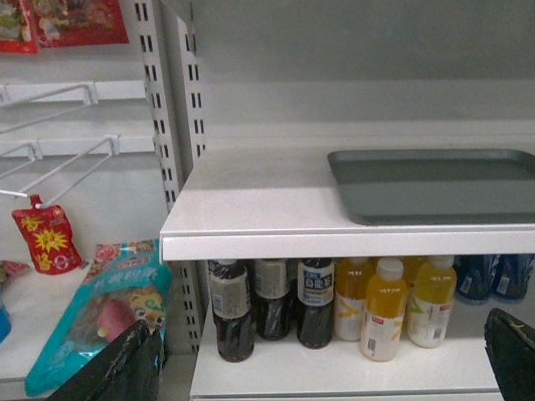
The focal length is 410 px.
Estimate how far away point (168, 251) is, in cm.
49.3
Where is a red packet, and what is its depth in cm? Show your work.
Position in the image: (46, 240)
Endpoints: (30, 196), (64, 272)
Apparent size = √((64 - 30)² + (272 - 196)²) = 83 px
Actual size ≈ 17.1 cm
Distance from the camera = focal length × actual size / apparent size = 410 × 17.1 / 83 = 84.5 cm
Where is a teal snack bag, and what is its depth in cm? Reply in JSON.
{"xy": [103, 310], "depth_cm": 67.9}
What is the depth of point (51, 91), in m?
0.712
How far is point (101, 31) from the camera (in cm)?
64.0
